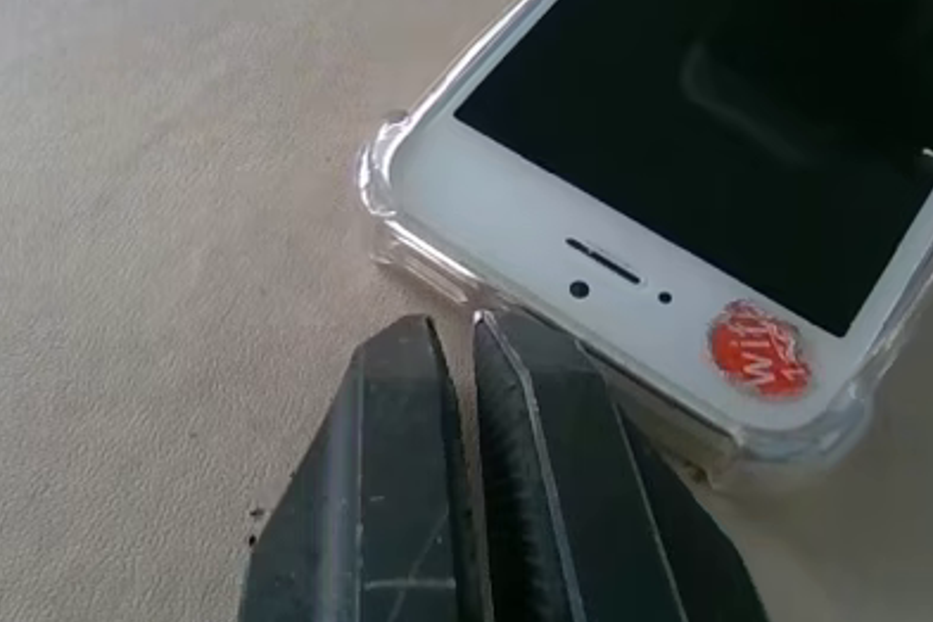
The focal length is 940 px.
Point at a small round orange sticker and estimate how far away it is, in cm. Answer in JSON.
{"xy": [756, 352], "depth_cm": 9.4}
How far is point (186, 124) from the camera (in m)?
0.132
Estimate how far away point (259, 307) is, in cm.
11.4
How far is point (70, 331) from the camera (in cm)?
11.3
